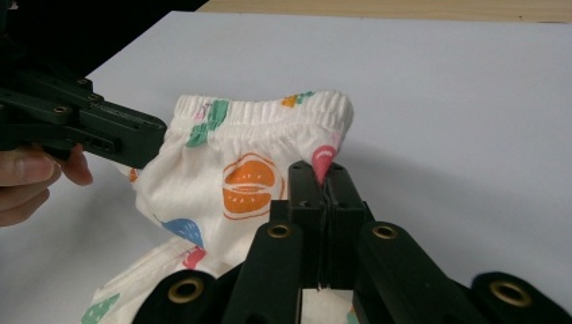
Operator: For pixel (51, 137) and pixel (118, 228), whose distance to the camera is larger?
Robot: The farther one is pixel (118, 228).
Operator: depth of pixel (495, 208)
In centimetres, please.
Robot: Roughly 14.1 cm.
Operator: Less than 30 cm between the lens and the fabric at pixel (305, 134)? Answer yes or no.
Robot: Yes.
